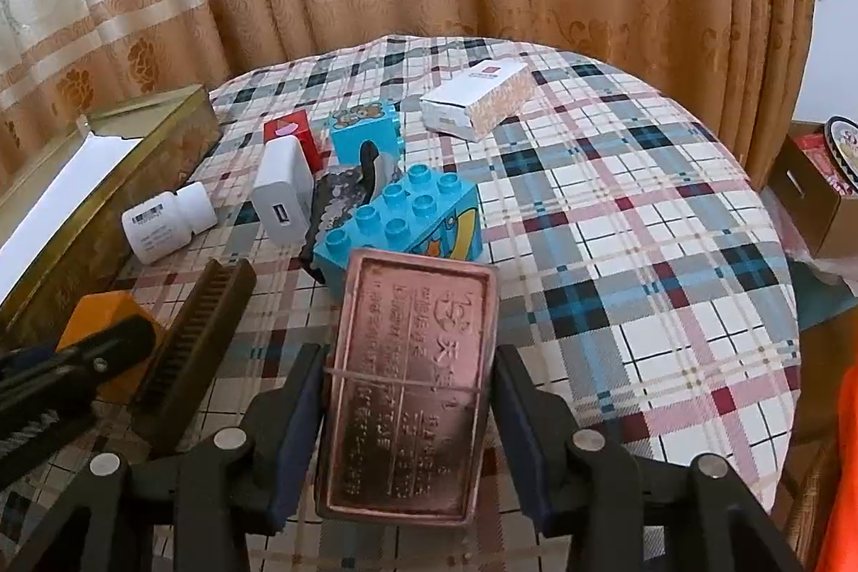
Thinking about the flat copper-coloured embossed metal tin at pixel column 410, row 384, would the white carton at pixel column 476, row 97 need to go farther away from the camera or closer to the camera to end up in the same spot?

closer

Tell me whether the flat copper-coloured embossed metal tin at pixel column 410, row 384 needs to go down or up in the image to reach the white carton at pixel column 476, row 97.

up

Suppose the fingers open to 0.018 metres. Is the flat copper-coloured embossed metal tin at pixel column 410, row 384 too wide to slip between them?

Yes.

